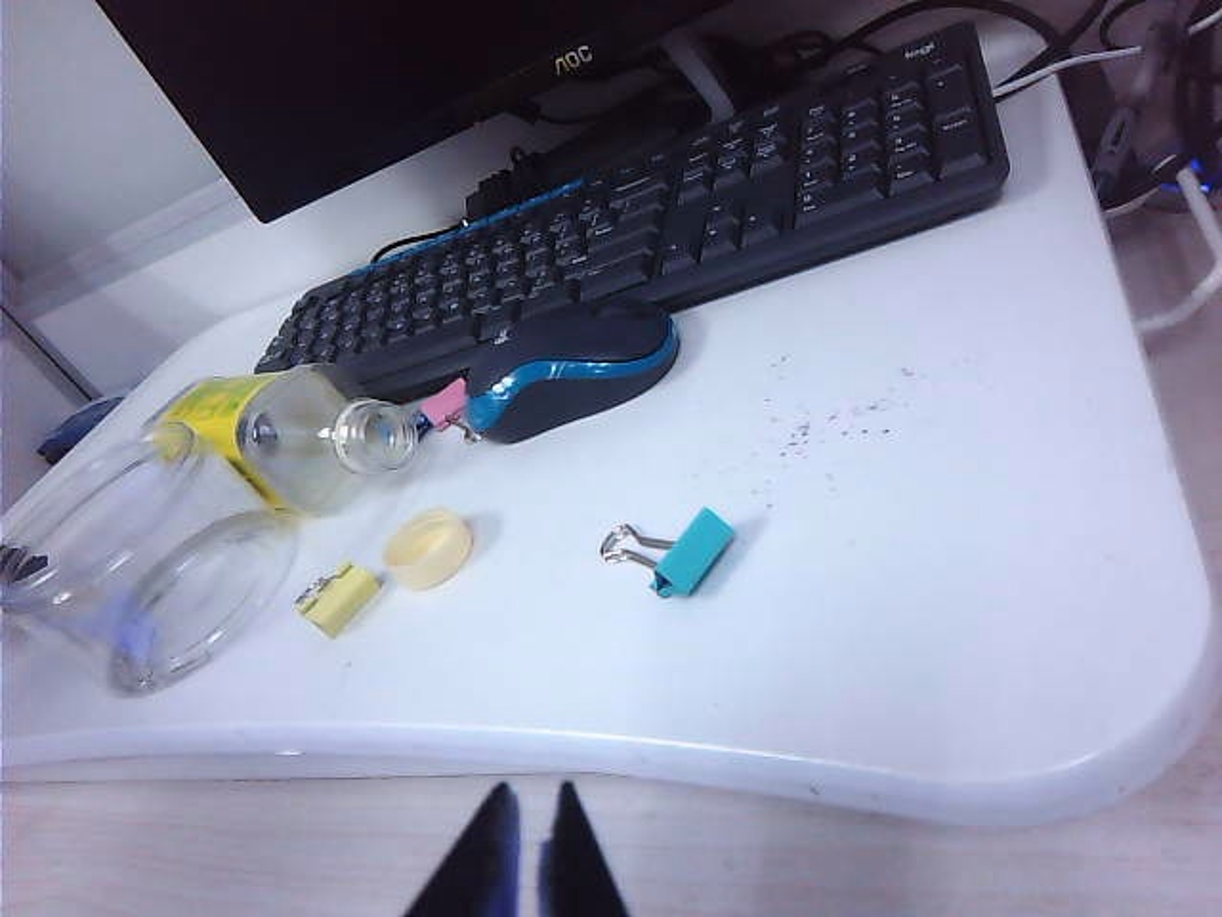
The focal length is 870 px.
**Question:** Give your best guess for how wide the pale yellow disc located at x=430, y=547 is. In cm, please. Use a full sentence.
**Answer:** From the image, the width of the pale yellow disc located at x=430, y=547 is estimated at 3.4 cm.

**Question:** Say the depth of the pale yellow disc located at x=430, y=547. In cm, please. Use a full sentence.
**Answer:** The z-distance from the camera to the pale yellow disc located at x=430, y=547 is 31.8 cm.

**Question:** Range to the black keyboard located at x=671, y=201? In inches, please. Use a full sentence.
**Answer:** The estimated depth of the black keyboard located at x=671, y=201 from the camera is 16.8 in.

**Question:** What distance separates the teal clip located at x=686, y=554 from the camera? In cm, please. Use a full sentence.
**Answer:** The distance between the lens and the teal clip located at x=686, y=554 is 24.7 cm.

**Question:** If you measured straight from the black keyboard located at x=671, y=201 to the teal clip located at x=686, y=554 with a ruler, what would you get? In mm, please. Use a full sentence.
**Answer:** Measured in 3D, the distance from the black keyboard located at x=671, y=201 to the teal clip located at x=686, y=554 is 237 mm.

